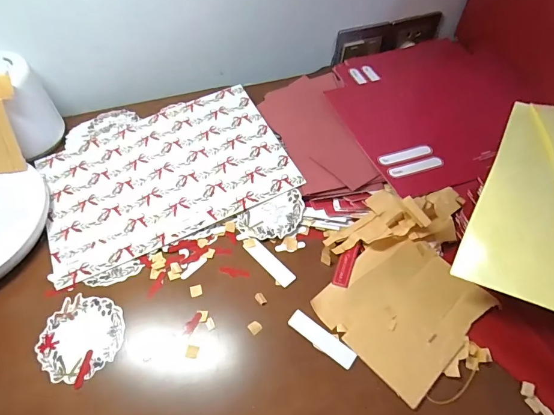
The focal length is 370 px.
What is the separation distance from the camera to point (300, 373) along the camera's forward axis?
0.289 m

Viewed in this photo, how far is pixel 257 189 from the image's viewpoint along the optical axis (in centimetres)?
37.9

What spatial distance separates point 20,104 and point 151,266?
221mm

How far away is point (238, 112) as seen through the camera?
1.444 ft

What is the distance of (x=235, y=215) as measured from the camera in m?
0.367

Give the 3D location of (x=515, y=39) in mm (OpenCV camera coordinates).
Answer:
(332, -234, 518)

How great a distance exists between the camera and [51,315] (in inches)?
12.20

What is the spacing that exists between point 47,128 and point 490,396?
1.666ft

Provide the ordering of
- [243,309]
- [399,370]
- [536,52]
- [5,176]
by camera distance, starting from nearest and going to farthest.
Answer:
1. [399,370]
2. [243,309]
3. [5,176]
4. [536,52]

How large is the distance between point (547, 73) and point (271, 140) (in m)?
0.384

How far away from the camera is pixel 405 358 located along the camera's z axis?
29.3 centimetres

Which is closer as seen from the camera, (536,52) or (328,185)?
(328,185)

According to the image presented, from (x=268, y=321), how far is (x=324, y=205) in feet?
0.432

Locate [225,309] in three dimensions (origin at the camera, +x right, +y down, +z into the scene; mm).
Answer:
(-46, 89, 317)

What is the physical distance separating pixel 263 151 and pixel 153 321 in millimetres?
207

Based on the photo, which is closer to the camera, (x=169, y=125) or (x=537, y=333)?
(x=537, y=333)

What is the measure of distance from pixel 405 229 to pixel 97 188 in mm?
319

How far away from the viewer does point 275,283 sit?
0.332 meters

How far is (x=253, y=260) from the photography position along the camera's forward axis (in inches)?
13.60

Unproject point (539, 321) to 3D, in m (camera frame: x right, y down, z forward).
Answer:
(0.211, 0.092, 0.298)

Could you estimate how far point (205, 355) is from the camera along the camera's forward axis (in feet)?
0.968

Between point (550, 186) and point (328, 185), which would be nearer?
point (550, 186)

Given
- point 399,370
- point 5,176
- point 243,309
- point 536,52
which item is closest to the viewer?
point 399,370
